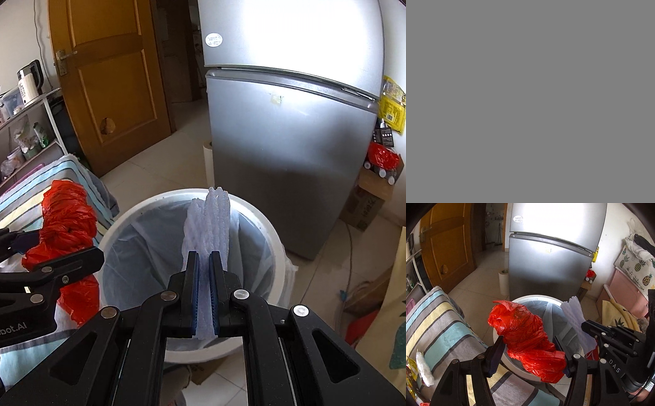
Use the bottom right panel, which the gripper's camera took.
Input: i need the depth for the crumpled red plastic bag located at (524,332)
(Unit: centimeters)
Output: Around 10.0 centimeters.
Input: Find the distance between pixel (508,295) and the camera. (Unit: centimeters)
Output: It's 96.7 centimeters away.
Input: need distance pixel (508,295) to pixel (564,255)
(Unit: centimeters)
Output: Roughly 69.9 centimeters.
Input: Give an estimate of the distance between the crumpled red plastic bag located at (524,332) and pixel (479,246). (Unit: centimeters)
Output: Looks like 290.0 centimeters.
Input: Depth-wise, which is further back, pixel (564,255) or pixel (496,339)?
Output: Pixel (564,255) is deeper.
